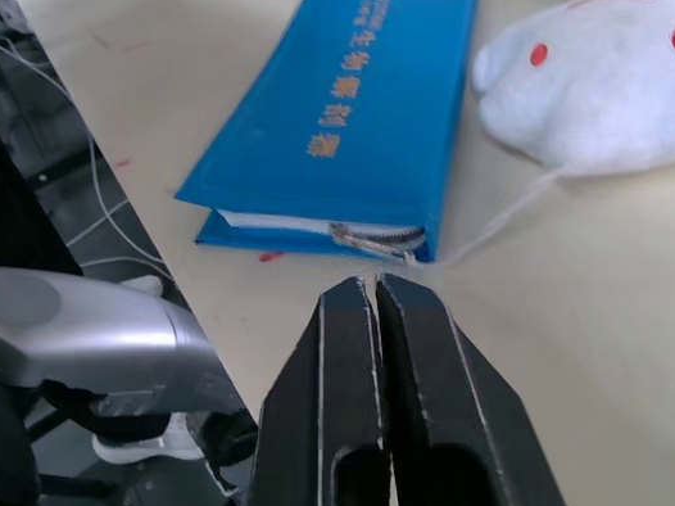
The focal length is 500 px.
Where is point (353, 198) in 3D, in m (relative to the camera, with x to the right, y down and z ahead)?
(0.005, -0.016, 0.149)

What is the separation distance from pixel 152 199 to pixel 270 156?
6.5cm

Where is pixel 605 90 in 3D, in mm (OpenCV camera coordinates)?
(75, -46, 143)

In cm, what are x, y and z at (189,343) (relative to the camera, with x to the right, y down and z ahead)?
(-13.0, 7.9, 43.7)

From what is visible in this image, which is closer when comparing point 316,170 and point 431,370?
point 431,370

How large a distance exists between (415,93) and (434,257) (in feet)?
0.201

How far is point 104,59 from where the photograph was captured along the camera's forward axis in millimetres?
295

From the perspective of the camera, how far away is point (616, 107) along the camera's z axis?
5.60 inches

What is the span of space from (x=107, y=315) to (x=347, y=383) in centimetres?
37.7

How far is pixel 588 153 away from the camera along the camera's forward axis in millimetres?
150

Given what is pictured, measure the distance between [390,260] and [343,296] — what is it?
8.3cm

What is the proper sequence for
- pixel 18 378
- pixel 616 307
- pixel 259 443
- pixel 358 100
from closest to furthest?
pixel 259 443
pixel 616 307
pixel 358 100
pixel 18 378

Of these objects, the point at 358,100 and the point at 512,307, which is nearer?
the point at 512,307

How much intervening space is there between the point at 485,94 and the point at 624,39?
0.049 m

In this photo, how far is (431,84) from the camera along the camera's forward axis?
17.9cm

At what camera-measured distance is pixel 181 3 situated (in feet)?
1.070

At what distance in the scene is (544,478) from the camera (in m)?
0.058

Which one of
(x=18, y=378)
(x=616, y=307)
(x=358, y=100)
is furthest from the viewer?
(x=18, y=378)

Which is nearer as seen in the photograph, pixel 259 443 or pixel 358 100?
pixel 259 443

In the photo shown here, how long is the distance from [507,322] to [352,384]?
9.3 cm

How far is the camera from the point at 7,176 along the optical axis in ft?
2.843

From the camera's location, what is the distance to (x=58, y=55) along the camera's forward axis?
0.314 meters

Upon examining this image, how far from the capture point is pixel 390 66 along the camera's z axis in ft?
0.625
